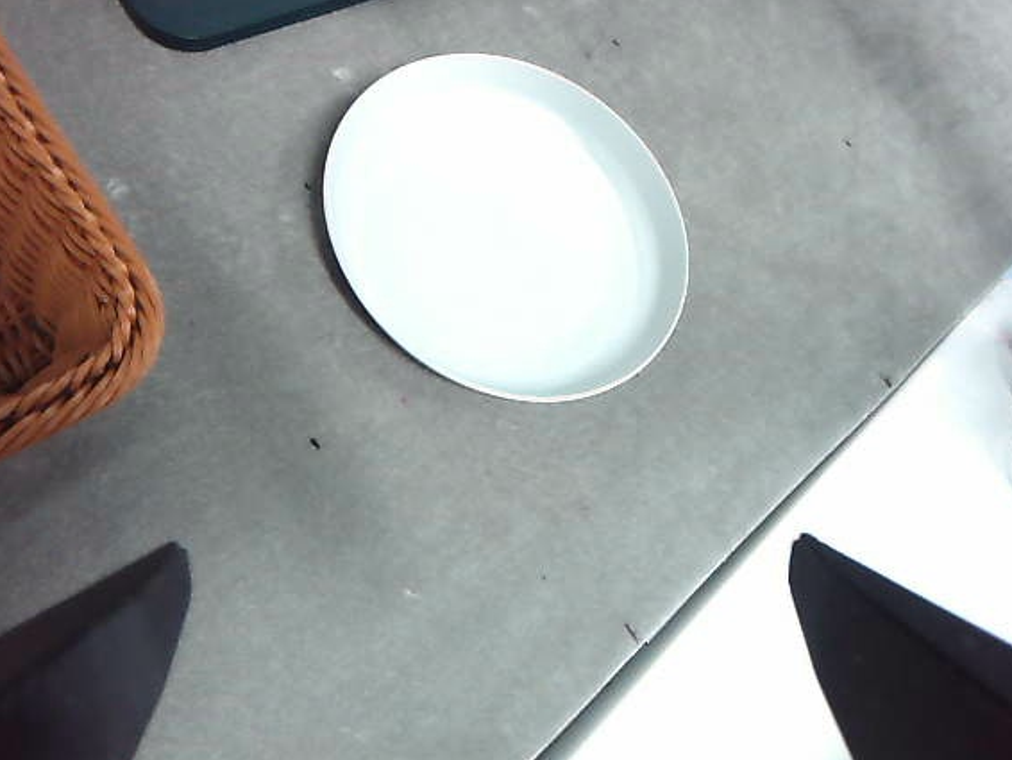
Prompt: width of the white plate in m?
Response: Approximately 0.187 meters

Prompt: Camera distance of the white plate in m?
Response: Approximately 0.405 meters

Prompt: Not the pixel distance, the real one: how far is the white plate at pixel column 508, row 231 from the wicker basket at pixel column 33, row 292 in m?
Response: Approximately 0.209 meters

